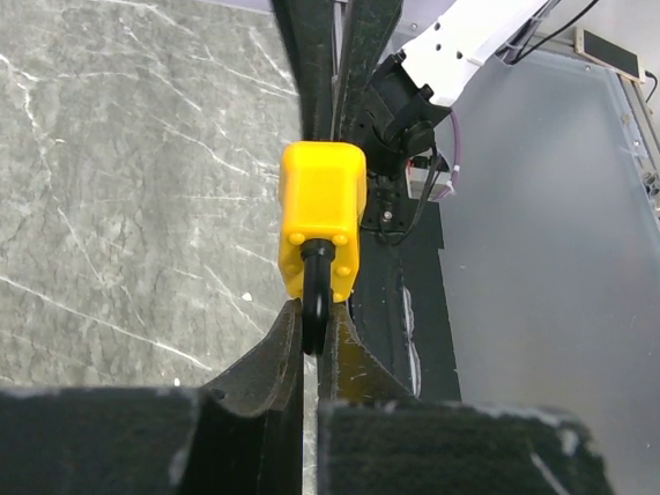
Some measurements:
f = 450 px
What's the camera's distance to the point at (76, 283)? 17.0 in
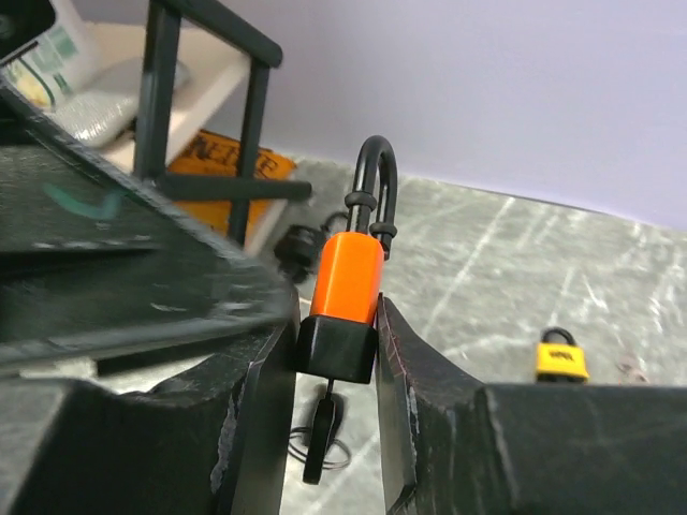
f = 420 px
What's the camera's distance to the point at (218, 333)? 4.0 in
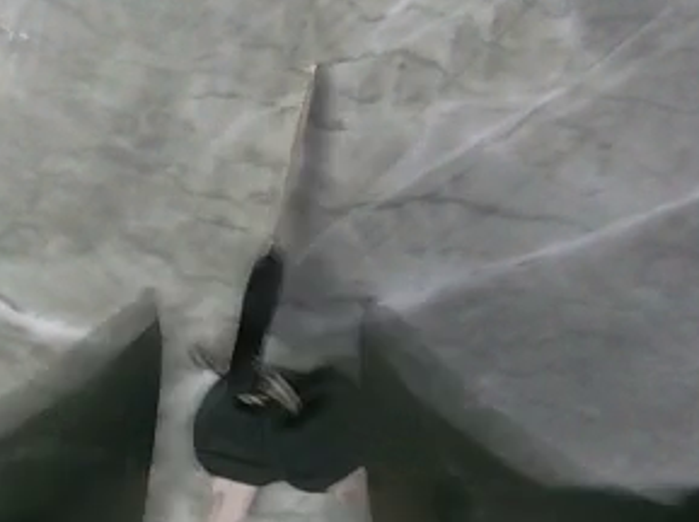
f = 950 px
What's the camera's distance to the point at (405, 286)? 6.7 in
